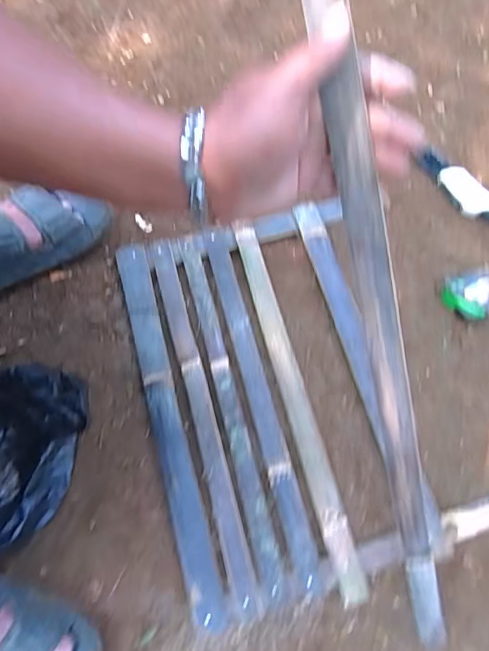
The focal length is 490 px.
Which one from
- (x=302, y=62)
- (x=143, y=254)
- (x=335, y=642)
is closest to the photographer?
(x=302, y=62)

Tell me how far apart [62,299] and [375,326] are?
0.477 meters

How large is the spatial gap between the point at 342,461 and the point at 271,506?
0.103 metres

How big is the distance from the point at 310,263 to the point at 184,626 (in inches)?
18.08

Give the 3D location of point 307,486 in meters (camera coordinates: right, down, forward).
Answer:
(0.075, 0.186, 0.590)

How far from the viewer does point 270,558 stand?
0.570m

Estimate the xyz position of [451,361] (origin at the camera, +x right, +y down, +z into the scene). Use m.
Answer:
(0.278, 0.046, 0.644)

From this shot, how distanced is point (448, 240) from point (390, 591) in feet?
1.522

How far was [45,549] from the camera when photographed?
58.7 centimetres

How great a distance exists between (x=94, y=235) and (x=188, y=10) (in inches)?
20.52

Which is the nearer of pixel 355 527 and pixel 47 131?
pixel 47 131

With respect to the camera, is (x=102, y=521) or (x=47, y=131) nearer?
(x=47, y=131)

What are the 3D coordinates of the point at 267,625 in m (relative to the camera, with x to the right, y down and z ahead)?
(0.028, 0.326, 0.565)

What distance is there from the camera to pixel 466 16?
0.808 metres

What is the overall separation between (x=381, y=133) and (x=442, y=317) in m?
0.424

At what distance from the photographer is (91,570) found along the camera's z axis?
0.584 m

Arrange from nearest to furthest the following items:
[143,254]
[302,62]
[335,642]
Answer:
[302,62], [335,642], [143,254]

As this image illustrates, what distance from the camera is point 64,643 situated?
0.545 metres

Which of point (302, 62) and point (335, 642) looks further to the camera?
point (335, 642)

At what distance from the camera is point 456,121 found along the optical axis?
0.752 metres

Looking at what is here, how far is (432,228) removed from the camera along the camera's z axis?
27.69 inches

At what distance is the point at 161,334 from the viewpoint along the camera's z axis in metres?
0.630

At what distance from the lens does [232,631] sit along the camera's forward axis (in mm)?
566
